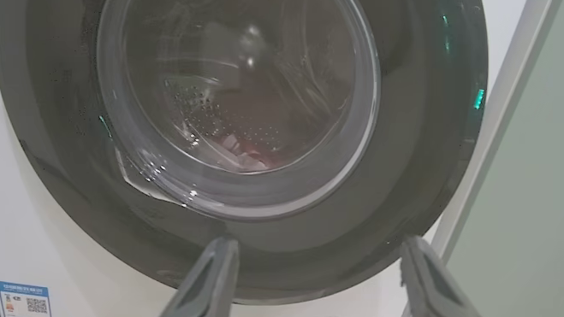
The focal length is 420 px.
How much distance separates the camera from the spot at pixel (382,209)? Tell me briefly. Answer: Close to 48.1 cm.
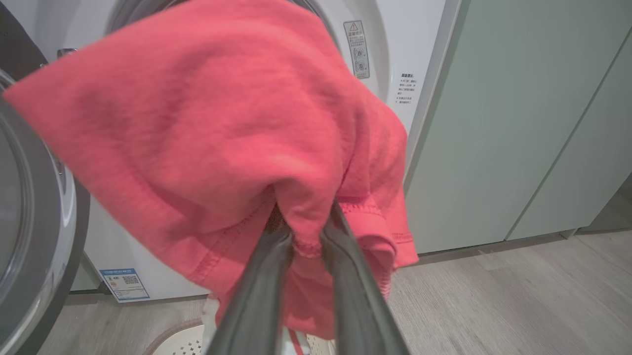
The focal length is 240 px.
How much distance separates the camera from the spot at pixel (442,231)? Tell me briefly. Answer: Close to 61.6 cm.
